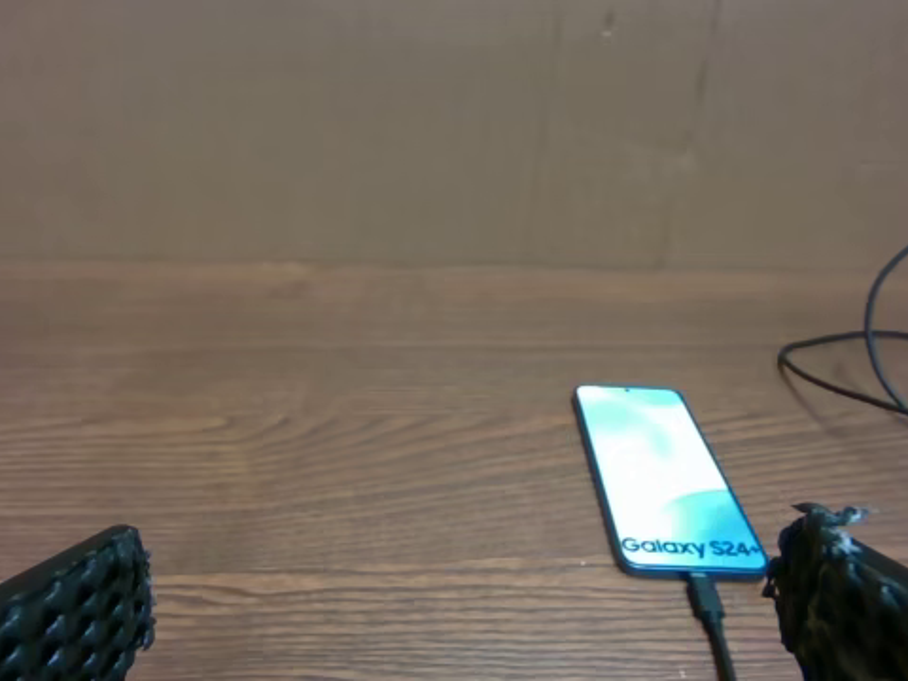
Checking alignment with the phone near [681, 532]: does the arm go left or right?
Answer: Right.
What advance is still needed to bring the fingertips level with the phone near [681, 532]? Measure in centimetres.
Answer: 17.3 centimetres.
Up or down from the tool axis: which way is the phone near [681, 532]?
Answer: Down.
